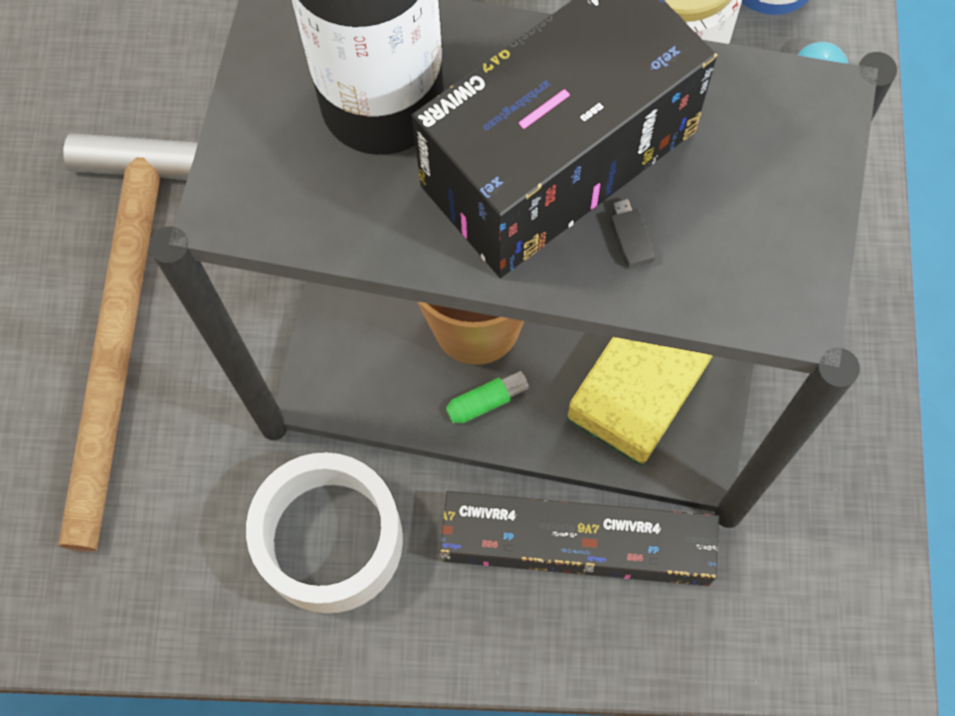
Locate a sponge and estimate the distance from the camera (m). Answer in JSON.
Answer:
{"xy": [635, 395], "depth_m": 0.928}

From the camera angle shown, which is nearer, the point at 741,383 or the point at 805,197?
the point at 805,197

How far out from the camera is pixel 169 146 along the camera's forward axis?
1.019 meters

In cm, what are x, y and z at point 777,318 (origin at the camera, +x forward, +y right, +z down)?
(65.3, 13.6, -1.8)

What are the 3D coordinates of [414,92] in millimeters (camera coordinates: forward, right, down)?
(636, -28, -117)

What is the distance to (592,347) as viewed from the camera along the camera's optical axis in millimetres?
978

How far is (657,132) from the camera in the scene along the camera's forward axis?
0.643 metres

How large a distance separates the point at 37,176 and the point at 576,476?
1.470ft

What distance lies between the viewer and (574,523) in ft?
3.022

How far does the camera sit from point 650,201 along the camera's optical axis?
67.1 centimetres

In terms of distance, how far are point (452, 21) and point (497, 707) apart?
0.449m

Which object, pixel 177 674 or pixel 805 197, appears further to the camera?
pixel 177 674

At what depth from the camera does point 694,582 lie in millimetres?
933

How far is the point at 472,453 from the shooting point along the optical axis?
0.957 metres

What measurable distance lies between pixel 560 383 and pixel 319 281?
327 millimetres

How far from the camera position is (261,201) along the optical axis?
67.4cm

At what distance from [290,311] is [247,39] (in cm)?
33.0

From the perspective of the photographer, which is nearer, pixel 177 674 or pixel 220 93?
pixel 220 93
